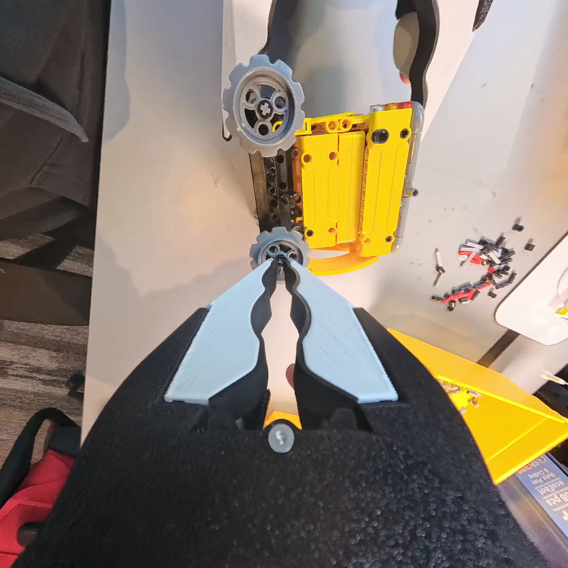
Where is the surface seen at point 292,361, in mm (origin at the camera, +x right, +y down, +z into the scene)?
(13, 118, 363)

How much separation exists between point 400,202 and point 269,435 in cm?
16.0

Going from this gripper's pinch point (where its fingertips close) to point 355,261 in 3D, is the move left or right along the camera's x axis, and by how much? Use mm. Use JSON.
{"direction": "right", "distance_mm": 55}

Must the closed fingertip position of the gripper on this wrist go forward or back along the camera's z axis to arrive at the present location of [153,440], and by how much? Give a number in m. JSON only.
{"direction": "back", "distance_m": 0.098}

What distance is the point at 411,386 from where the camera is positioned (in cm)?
6.6

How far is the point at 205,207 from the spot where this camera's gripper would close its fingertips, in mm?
146

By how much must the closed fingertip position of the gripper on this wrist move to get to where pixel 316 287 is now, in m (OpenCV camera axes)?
(0.014, 0.016, -0.045)

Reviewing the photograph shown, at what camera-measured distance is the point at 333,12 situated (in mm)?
195

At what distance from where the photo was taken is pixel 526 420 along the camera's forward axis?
37.8 centimetres

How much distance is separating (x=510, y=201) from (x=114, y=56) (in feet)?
1.389

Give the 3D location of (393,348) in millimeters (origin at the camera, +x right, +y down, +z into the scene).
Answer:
(36, 21, 78)

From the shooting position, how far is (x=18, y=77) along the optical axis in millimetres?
138

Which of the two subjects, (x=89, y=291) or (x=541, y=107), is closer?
(x=541, y=107)

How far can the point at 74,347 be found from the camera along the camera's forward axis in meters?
1.134

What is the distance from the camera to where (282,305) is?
0.317 metres

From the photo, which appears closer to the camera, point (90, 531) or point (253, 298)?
point (90, 531)

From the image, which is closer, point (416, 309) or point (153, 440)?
point (153, 440)

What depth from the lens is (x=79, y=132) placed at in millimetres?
184

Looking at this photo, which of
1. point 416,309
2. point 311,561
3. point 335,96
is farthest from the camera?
point 416,309

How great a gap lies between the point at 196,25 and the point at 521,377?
673 millimetres

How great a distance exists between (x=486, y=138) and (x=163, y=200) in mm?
342

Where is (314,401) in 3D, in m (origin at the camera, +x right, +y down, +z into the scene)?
(0.009, 0.036, 0.074)

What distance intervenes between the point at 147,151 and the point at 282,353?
0.291 meters

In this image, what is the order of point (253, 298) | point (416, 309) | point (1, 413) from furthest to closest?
point (1, 413), point (416, 309), point (253, 298)

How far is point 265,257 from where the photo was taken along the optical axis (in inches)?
6.01

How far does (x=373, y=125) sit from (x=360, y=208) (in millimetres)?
47

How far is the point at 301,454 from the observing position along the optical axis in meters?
0.049
